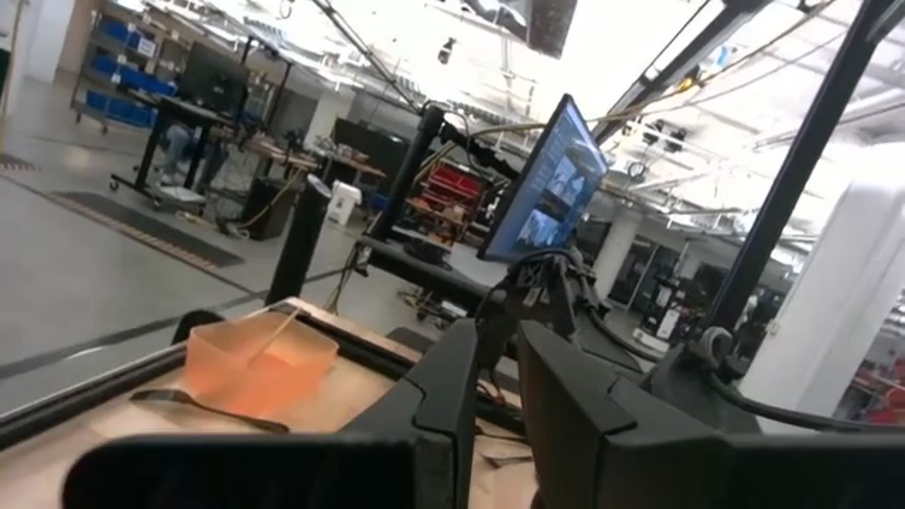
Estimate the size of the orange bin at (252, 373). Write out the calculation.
Physical span ≈ 18.8 cm
Opposite edges: (185, 364), (330, 364)
Span in pixels = 330 - 185 = 145 px
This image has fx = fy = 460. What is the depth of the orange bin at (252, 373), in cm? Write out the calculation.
Distance = focal length × physical span / span in pixels = 460 × 18.8 / 145 = 59.6 cm
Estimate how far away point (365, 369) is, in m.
0.811
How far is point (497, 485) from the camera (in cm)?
63.2
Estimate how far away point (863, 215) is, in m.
3.583
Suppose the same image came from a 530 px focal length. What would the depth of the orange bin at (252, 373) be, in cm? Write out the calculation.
Distance = focal length × physical span / span in pixels = 530 × 18.8 / 145 = 68.7 cm
